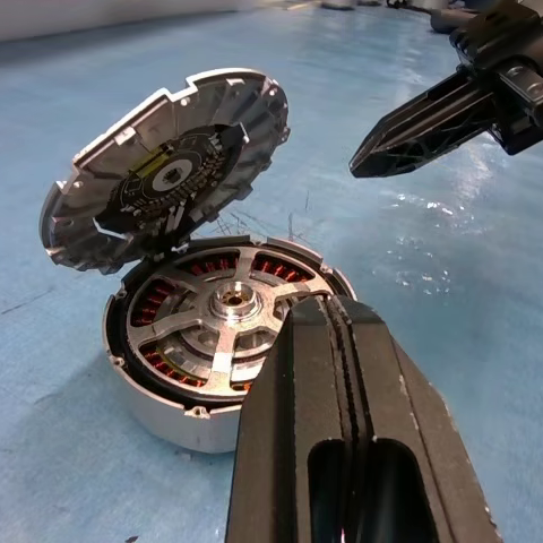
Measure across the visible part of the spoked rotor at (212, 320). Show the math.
True size ≈ 9.4 cm
Opposite edges: (136, 417), (277, 239)
Apparent size = sqrt((277 - 136)^2 + (417 - 239)^2) = 227 px
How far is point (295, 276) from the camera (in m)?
0.19
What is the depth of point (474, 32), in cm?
20.6
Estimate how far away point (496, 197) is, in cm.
32.8
